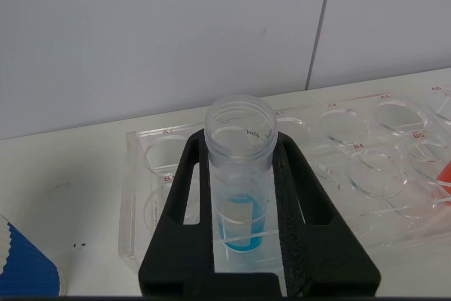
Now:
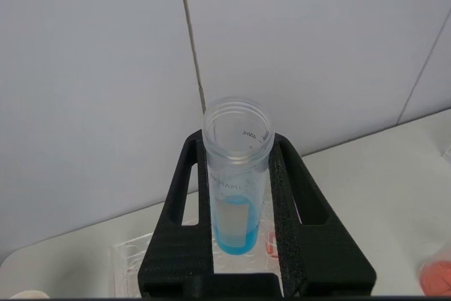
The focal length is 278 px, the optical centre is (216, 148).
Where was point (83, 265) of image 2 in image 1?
[80, 179]
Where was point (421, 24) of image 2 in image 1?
out of view
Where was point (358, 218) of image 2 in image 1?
out of view
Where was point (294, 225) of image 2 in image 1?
on the gripper
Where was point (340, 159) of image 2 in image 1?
out of view
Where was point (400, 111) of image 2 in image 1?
out of view
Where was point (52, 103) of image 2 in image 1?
out of view
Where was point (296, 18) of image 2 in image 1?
out of view
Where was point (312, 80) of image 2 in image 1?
out of view
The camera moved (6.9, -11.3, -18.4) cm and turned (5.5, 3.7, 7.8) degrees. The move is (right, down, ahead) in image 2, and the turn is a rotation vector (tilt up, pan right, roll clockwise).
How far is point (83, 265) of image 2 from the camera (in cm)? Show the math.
Same point in image 1: (80, 179)
Lens distortion: small
Without the rotation = (80, 179) rotated by (-5.5, -3.7, -7.8) degrees = (62, 228)
Disparity in y = 228 - 265 = -37 px
Pixels from centre = 228 - 148 = 80 px
Depth = (focal length * move down - pixels from centre * move ahead) / disparity = (278 * (-11.3) - 80 * (-18.4)) / (-37) = (-3141.4 - (-1472)) / (-37) = -1669.4 / (-37) = 45.1 cm
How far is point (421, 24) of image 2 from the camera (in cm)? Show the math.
Same point in image 1: out of view, so can't triangulate
Depth: about 41.9 cm
